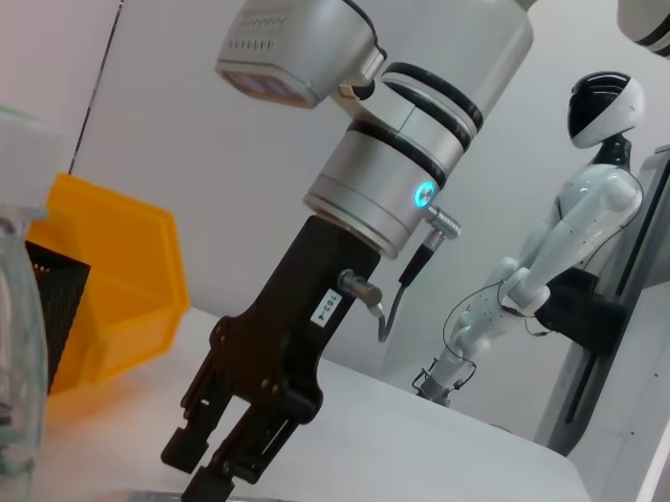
which one is more distant the point at (x=135, y=85) or the point at (x=551, y=401)
Tell me briefly.
The point at (x=551, y=401) is the more distant one.

For this image, determine the depth of the point at (x=139, y=64). Tell me briefly.
I'd say 79.7 centimetres.

Determine the distance from the point at (x=6, y=52) to the point at (x=595, y=344). Tell me briefly.
171.5 centimetres or so.

Estimate the true distance between the point at (x=139, y=64) and the point at (x=551, y=401). Tell me briefly.
Best guess: 170.0 centimetres.

how much behind the point at (x=6, y=52) is the point at (x=616, y=363)
Tell me briefly.
130.4 centimetres more distance.

If you measured straight from the point at (x=135, y=85) to the point at (x=616, y=363) with a ruler, what would you get? Tell me briefly.
I get 155.8 centimetres.

Distance from camera: which is greater, the point at (x=595, y=344) or the point at (x=249, y=354)? Tell me briefly.
The point at (x=595, y=344) is the more distant one.

